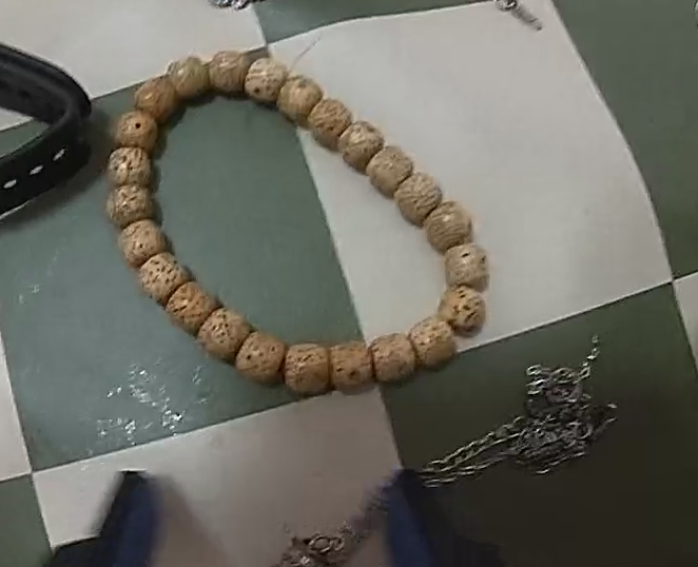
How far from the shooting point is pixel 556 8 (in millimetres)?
156

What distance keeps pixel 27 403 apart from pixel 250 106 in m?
0.083

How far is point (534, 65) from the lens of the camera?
0.497 feet

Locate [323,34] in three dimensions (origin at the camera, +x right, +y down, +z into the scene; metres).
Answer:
(-0.005, -0.060, 0.148)

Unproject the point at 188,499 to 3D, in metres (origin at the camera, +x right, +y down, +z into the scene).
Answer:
(-0.033, 0.045, 0.125)

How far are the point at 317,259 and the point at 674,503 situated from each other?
0.333 ft

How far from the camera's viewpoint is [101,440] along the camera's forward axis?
0.126 m

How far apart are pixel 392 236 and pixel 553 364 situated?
45mm

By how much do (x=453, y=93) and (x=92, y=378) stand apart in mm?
105

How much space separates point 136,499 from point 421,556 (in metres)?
0.054

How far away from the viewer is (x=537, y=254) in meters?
0.142

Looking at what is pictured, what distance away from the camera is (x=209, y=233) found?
0.137 m

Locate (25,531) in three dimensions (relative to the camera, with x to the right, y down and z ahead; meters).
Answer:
(-0.069, 0.054, 0.121)

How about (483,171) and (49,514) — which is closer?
(49,514)

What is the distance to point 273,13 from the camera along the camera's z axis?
0.487 ft

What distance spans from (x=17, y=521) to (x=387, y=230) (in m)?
0.104

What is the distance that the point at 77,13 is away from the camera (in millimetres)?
145

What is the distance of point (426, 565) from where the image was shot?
0.092 m

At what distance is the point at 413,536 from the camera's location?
0.331 ft
